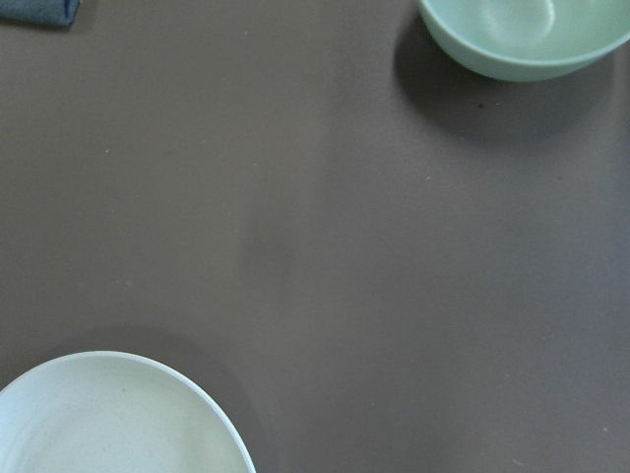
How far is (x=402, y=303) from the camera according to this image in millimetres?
276

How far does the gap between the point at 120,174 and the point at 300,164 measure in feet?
0.42

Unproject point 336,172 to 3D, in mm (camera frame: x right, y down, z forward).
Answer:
(13, -40, 295)

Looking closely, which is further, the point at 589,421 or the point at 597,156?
the point at 597,156

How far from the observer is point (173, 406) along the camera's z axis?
0.27 meters

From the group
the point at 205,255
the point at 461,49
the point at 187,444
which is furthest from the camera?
the point at 205,255

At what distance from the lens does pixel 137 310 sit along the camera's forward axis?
0.977 feet

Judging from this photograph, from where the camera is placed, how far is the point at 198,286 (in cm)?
29.5

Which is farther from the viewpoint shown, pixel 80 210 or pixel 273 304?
pixel 80 210

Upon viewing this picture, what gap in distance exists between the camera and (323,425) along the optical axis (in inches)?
10.64

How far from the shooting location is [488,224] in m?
0.28

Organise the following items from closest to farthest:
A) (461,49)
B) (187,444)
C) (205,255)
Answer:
(461,49)
(187,444)
(205,255)

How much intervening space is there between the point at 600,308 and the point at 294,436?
0.19m

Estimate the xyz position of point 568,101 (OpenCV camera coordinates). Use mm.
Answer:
(157, -83, 282)

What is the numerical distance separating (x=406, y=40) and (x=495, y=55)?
86 mm

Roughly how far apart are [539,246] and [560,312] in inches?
1.56

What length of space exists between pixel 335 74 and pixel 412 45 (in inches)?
2.15

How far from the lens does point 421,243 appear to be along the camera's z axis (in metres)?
0.28

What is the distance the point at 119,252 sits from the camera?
30.6 centimetres

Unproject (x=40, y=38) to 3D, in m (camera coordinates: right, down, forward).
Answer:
(-0.210, -0.150, 0.346)

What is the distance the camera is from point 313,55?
31.1 centimetres

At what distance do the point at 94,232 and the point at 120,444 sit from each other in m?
0.14

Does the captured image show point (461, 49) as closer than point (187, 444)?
Yes
